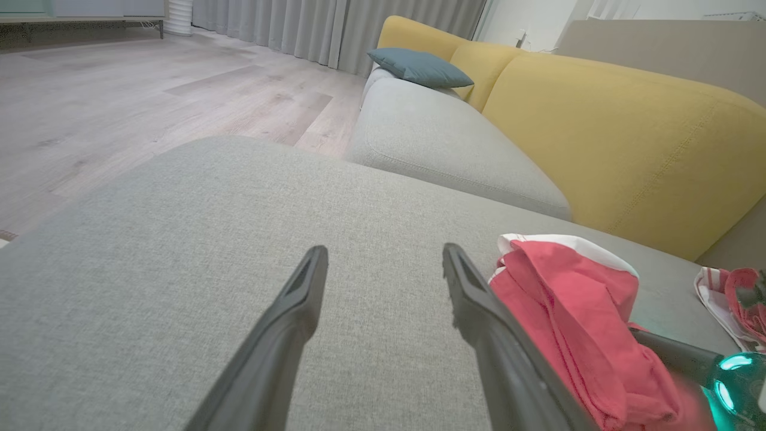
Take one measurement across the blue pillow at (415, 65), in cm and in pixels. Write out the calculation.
True size ≈ 64.5 cm
Opposite edges: (370, 51), (472, 84)
Size in pixels = sqrt((472 - 370)^2 + (84 - 51)^2) = 107 px
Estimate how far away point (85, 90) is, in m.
1.211
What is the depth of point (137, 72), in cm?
155.3
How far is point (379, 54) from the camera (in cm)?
170.6
